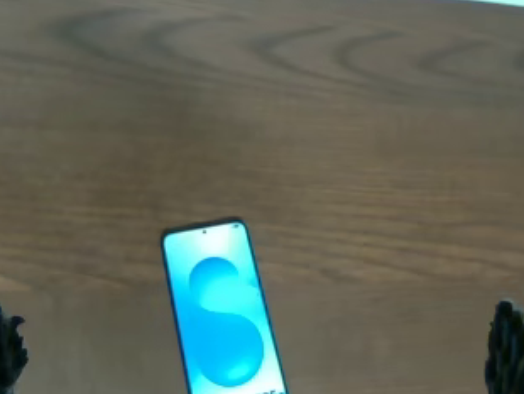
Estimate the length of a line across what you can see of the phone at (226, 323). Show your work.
Physical span ≈ 7.3 cm
Edges: (178, 333), (267, 316)
Span in pixels = √((267 − 178)² + (333 − 316)²) = 91 px
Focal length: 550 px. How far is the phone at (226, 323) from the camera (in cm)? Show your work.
Depth = focal length × physical span ÷ span in pixels = 550 × 7.3 ÷ 91 = 44.1 cm
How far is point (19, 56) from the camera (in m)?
0.512
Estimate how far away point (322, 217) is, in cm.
51.3
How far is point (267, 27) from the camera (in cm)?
59.8
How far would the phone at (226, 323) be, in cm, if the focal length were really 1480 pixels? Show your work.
Depth = focal length × physical span ÷ span in pixels = 1480 × 7.3 ÷ 91 = 118.7 cm
